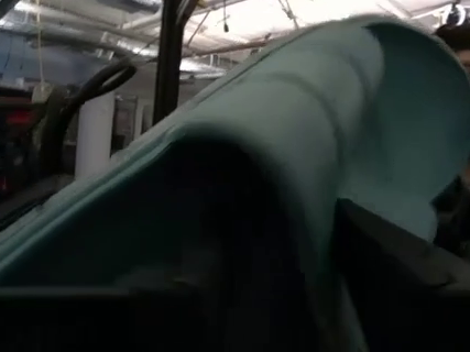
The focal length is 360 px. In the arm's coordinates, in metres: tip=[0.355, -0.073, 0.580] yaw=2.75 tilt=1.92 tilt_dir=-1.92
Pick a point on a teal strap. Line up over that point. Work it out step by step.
Teal strap: pixel (341, 144)
Going straight down, the gripper lands at: (287, 219)
Error right in the image ≈ 0.012 m
Error up in the image ≈ -0.011 m (as if seen from straight overhead; perspective puts the point's pixel above the landing spot)
Image right, in the arm's axes = (cos(yaw), sin(yaw)) = (cos(2.75), sin(2.75)) = (-0.924, 0.382)
Image up, in the arm's axes = (-sin(yaw), cos(yaw)) = (-0.382, -0.924)
Move = error right × image right + error up × image up = 0.012 × (-0.924, 0.382) + (-0.011) × (-0.382, -0.924) = (-0.007, 0.015) m
Target = tip + move = (0.355, -0.073) + (-0.007, 0.015) = (0.348, -0.058) m
Length of the move = √((-0.007)² + 0.015²) = 0.017 m
Already lined up (within 0.02 m)? 0.017 < 0.02, so yes
